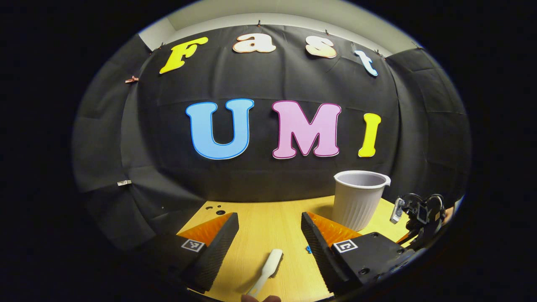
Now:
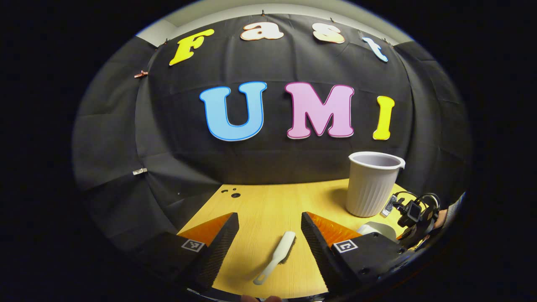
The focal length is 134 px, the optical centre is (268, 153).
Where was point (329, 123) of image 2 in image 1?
[315, 143]
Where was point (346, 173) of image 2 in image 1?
[331, 191]
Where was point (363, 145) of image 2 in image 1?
[348, 163]
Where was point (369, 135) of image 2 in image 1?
[355, 153]
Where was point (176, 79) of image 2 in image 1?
[165, 89]
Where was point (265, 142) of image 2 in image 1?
[250, 162]
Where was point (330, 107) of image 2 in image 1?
[316, 126]
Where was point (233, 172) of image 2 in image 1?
[217, 189]
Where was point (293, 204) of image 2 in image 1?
[278, 221]
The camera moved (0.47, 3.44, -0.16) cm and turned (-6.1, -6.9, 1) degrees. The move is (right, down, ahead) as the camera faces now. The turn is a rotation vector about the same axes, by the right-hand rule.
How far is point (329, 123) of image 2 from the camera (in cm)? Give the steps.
In image 1: (315, 143)
Lens distortion: too large to triangulate
Estimated depth ≈ 56.5 cm
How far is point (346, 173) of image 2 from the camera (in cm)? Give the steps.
In image 1: (331, 191)
Lens distortion: too large to triangulate
Estimated depth ≈ 67.2 cm
